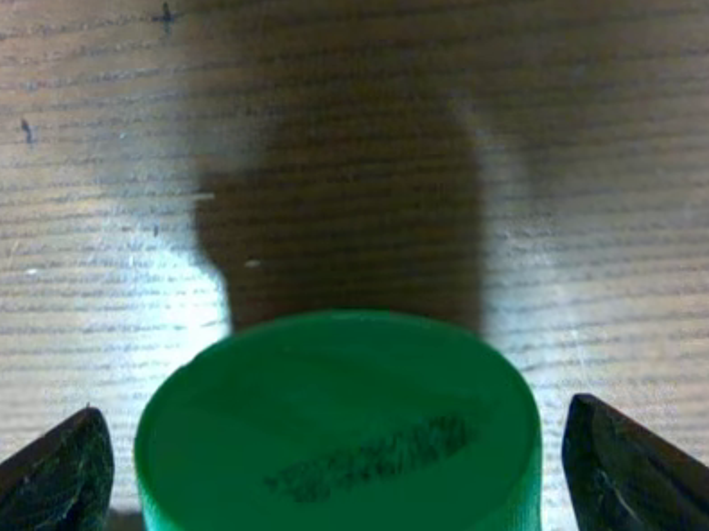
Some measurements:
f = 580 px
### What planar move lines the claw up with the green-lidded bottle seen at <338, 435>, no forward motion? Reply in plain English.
Roughly 0.2 cm right and 1.1 cm up.

